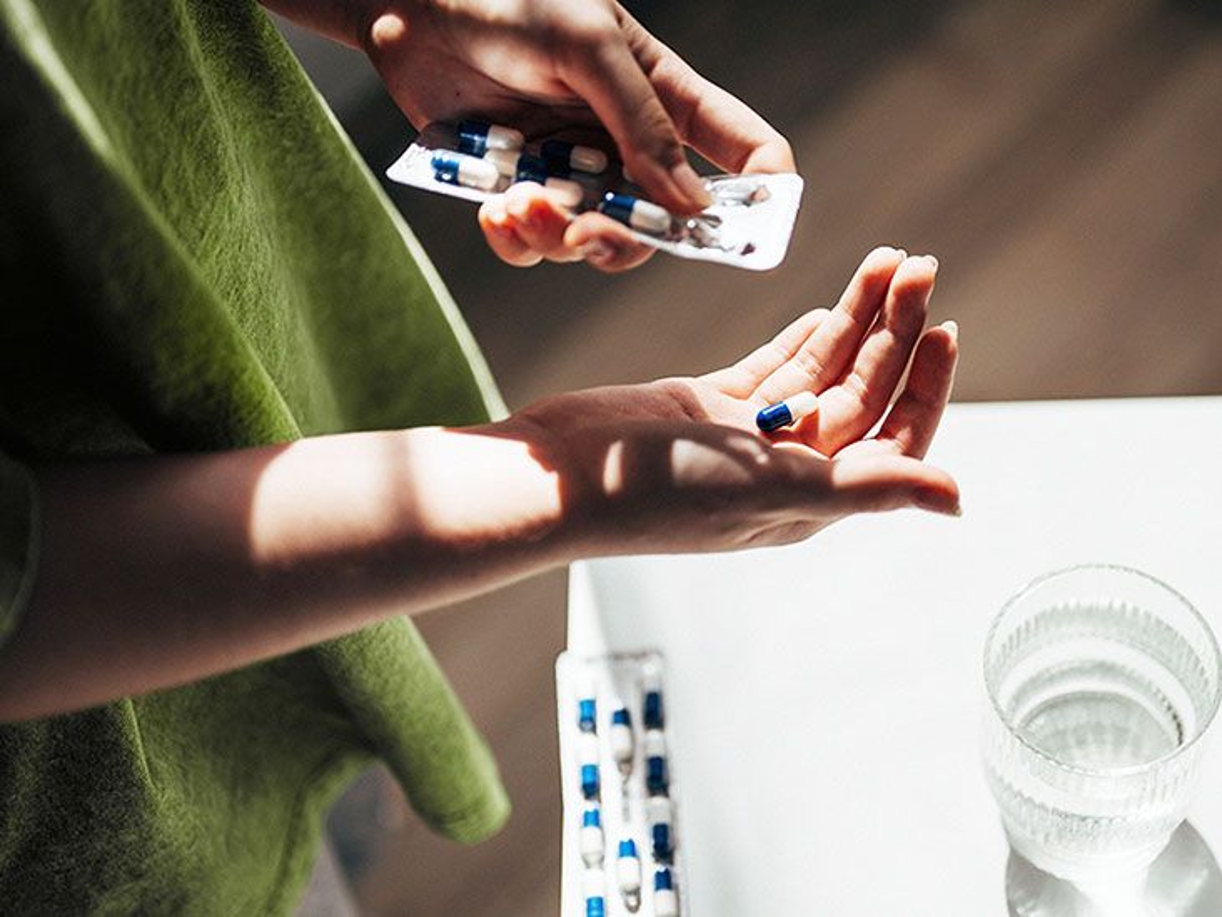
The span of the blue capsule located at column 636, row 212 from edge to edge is 0.8 centimetres.
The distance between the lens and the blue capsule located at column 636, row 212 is 58.0 centimetres.
